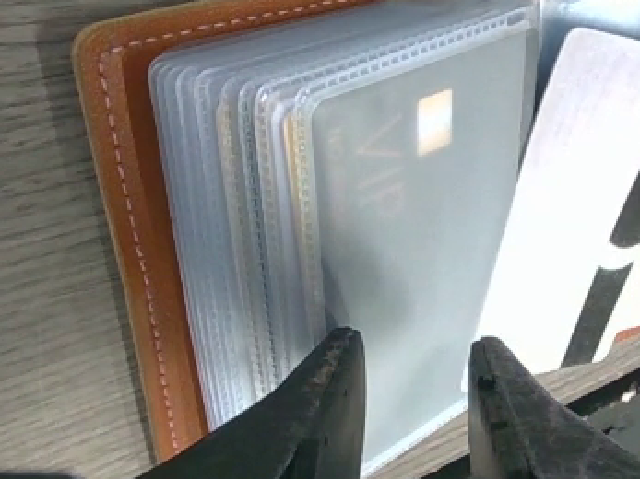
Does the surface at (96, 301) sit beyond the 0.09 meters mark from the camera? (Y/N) Y
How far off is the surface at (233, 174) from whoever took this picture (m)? 0.126 meters
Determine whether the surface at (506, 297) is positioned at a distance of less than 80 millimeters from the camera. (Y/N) N
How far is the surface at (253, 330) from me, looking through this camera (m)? 0.142 meters
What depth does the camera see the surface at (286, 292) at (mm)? 137 millimeters
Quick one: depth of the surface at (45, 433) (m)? 0.157 meters
